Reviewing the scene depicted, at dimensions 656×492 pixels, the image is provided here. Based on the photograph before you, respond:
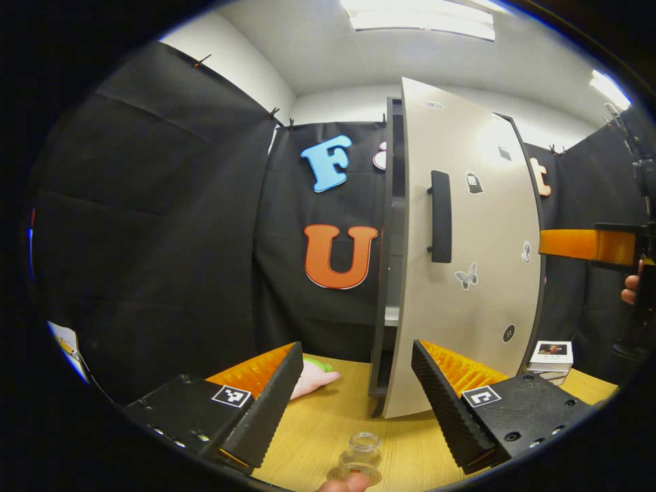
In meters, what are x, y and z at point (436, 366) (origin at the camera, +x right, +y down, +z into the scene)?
(0.057, 0.076, 0.092)

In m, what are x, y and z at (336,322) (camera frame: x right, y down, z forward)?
(0.027, 0.362, 0.859)

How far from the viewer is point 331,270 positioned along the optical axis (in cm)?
89.8

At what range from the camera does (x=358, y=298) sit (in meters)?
0.84

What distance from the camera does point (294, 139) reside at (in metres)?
1.09

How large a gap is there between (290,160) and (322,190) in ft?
0.91

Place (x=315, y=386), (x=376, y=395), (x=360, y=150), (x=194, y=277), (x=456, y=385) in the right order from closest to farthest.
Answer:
1. (x=456, y=385)
2. (x=376, y=395)
3. (x=315, y=386)
4. (x=194, y=277)
5. (x=360, y=150)

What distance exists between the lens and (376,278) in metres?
0.82

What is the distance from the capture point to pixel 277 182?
1029 mm

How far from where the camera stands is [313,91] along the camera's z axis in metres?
1.70

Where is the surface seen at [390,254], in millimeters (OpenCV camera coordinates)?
(121, 19, 410)

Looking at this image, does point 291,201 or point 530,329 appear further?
point 291,201

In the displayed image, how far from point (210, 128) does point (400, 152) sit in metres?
0.83

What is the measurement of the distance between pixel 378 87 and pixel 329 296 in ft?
6.61

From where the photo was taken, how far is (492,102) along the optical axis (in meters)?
1.07

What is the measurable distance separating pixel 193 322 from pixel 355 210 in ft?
2.90

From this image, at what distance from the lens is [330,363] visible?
77.8 centimetres

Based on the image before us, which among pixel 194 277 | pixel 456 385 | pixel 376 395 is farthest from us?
pixel 194 277

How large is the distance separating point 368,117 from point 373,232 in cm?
124.4

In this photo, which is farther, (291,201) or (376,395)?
(291,201)

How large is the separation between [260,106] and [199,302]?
3.704 feet

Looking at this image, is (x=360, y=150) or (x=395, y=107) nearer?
(x=395, y=107)

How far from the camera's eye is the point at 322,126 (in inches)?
42.56
